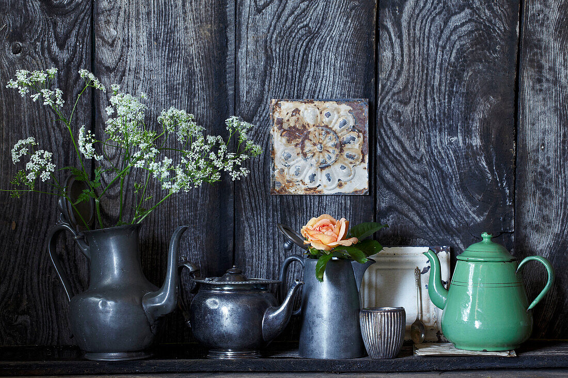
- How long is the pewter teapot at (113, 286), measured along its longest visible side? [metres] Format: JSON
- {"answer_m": 0.3}
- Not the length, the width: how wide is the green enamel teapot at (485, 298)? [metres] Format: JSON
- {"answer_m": 0.2}
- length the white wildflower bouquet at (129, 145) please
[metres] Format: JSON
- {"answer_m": 0.4}
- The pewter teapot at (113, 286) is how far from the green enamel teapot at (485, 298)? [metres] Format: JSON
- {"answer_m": 0.6}
